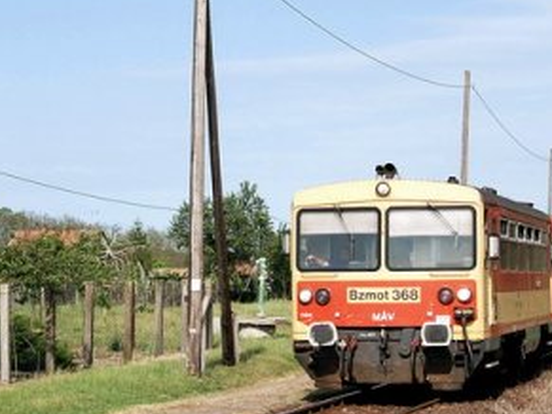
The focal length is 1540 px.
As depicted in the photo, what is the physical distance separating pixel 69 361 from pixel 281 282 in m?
47.6

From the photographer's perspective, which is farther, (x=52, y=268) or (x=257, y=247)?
(x=257, y=247)

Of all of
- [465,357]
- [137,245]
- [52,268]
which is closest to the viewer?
[465,357]

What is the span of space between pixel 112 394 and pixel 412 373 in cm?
431

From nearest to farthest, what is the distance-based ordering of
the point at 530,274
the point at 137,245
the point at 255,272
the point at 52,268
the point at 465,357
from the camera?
the point at 465,357
the point at 530,274
the point at 52,268
the point at 137,245
the point at 255,272

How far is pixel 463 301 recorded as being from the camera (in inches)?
804

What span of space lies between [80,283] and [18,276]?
10.4 ft

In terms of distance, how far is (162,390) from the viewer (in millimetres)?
22917

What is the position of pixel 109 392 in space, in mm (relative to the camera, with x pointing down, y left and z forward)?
(2630, 2377, 21947)

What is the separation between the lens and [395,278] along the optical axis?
20666mm

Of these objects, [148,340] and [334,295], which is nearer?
[334,295]

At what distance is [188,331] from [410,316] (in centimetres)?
559

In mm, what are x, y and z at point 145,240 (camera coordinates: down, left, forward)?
(1578, 6195, 72808)

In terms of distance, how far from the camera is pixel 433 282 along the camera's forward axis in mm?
20519

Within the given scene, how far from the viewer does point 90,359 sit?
28.3m

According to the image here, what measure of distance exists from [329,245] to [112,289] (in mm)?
28515

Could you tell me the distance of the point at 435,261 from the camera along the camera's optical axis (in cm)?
2071

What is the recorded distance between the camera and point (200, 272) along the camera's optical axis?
25328 millimetres

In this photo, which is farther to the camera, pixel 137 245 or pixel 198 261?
pixel 137 245

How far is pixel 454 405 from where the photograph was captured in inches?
849

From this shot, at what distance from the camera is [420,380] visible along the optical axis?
20528mm

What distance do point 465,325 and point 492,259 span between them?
1.09 m

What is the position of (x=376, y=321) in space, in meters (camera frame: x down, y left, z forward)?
(1.51, -1.32, 20.66)
